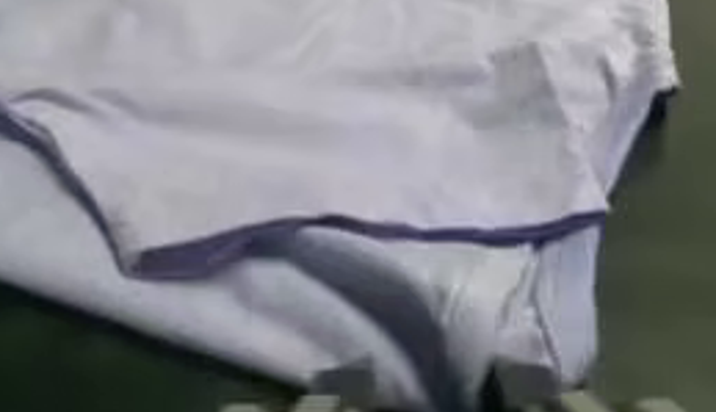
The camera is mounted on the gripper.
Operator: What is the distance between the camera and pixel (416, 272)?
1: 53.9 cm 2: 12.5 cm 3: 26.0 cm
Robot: 3: 26.0 cm
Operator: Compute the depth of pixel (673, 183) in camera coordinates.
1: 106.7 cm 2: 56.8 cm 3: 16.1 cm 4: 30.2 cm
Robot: 4: 30.2 cm
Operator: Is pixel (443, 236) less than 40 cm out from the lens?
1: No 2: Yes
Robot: 2: Yes
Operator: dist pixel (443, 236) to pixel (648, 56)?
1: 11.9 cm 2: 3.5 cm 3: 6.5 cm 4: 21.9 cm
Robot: 1: 11.9 cm
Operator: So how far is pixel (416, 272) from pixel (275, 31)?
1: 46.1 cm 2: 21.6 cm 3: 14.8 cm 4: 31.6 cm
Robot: 3: 14.8 cm
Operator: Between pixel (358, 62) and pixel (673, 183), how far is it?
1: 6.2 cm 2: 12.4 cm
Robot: 2: 12.4 cm
